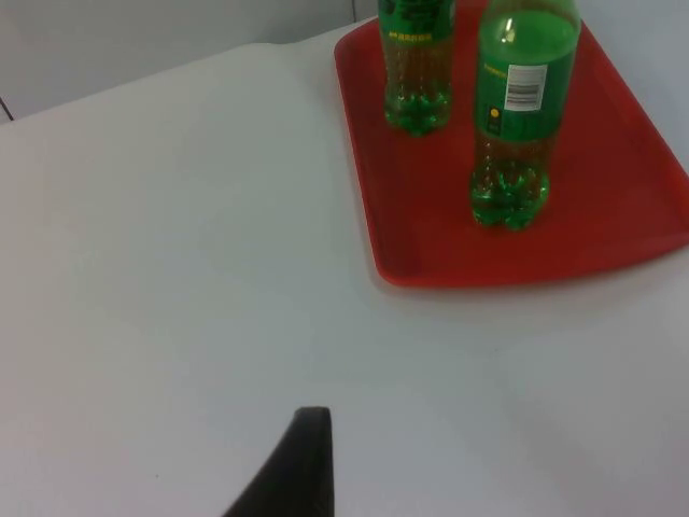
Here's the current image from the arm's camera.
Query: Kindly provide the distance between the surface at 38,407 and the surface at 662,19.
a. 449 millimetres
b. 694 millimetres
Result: b. 694 millimetres
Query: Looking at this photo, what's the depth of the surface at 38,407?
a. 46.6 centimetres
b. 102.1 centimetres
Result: a. 46.6 centimetres
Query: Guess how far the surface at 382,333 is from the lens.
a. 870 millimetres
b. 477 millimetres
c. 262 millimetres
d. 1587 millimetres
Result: b. 477 millimetres
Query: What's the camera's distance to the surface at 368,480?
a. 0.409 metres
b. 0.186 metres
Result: a. 0.409 metres
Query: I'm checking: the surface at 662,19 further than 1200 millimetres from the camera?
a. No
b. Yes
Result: a. No
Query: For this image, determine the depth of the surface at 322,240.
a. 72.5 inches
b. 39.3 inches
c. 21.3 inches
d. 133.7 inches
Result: c. 21.3 inches
